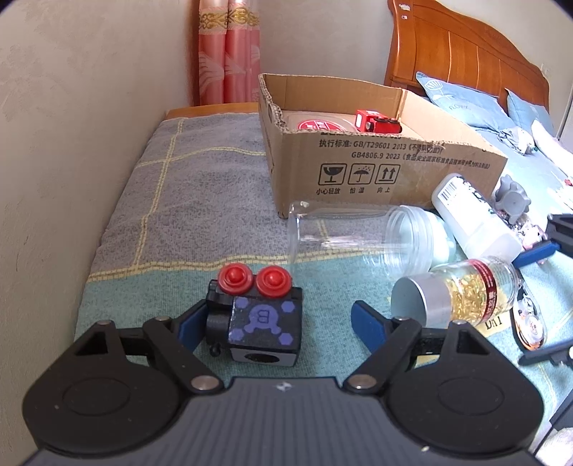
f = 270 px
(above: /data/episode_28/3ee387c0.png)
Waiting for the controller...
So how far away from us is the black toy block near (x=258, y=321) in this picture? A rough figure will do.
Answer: Around 13 cm
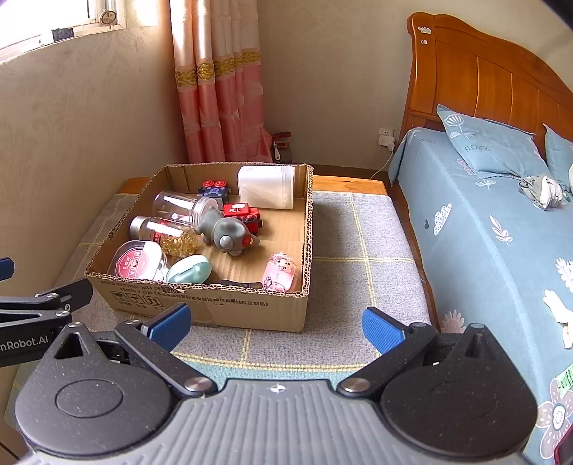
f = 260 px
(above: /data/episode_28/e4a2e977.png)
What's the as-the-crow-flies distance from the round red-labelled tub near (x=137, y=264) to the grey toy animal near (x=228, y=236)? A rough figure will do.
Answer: Around 12 cm
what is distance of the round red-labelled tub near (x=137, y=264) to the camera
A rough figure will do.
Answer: Around 29 cm
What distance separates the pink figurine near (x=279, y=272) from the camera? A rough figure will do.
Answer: Around 30 cm
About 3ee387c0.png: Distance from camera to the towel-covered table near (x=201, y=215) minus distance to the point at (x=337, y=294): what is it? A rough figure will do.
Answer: Around 4 cm
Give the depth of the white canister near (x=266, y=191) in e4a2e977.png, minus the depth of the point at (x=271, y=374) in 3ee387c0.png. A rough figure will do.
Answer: 26 cm
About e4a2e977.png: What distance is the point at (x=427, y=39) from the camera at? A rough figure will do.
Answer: Around 80 cm
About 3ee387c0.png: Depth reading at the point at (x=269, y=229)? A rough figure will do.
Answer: Around 21 cm
